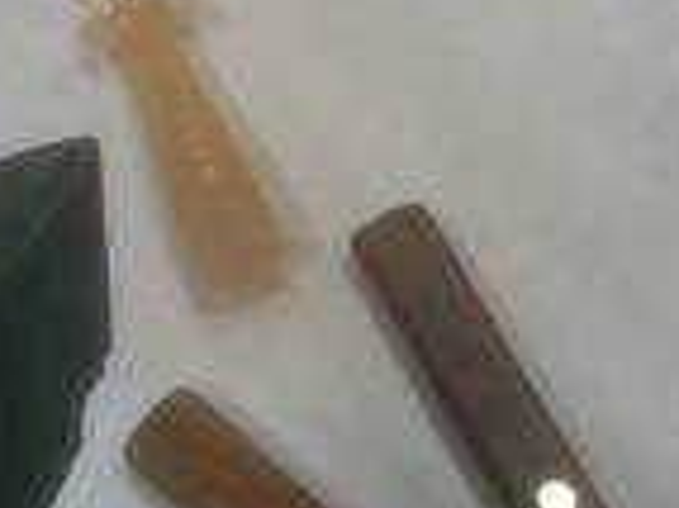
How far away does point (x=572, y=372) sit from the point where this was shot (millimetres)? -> 188
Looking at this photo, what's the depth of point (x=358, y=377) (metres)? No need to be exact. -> 0.19
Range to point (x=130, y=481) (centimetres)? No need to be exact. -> 19
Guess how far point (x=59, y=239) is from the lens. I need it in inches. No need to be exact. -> 3
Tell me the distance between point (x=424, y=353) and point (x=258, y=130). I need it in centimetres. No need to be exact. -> 7
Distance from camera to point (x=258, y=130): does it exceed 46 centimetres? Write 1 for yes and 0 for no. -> 0
